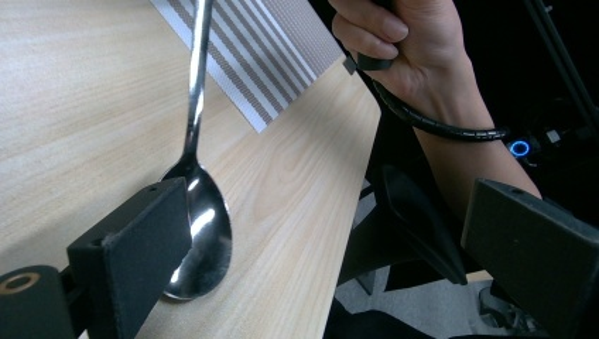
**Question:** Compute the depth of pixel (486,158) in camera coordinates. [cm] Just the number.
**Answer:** 27.7

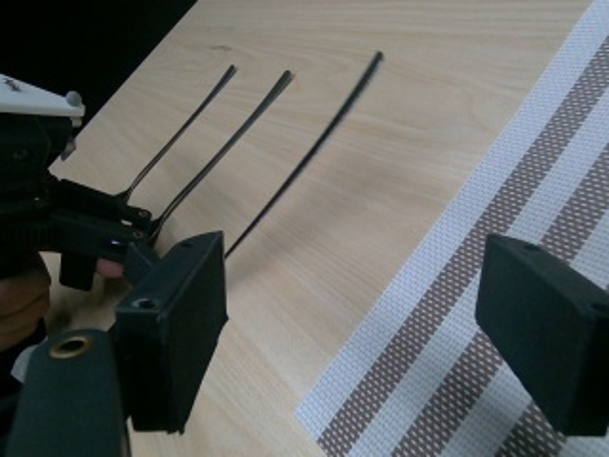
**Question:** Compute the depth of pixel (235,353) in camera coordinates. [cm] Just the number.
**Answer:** 18.2

